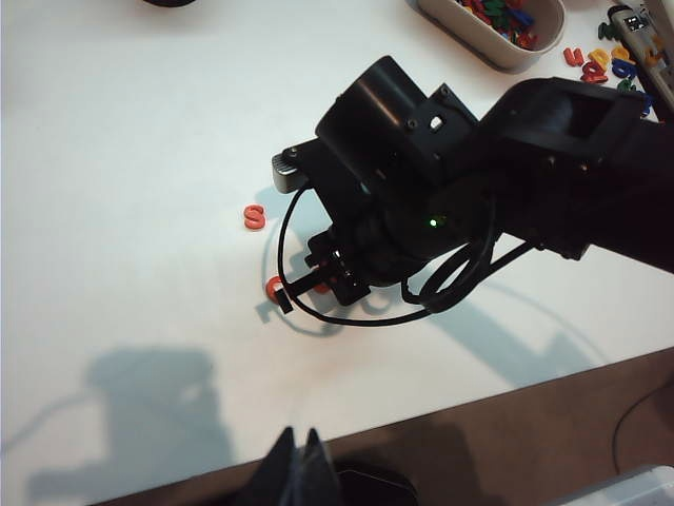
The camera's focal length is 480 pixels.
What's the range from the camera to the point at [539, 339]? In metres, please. approx. 0.485 metres
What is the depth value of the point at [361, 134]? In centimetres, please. approx. 25.9 centimetres
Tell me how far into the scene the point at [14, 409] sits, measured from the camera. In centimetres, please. approx. 37.1 centimetres
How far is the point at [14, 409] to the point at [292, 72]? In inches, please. approx. 15.9 inches
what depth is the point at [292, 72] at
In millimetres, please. approx. 520 millimetres
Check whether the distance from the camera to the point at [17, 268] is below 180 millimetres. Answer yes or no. no
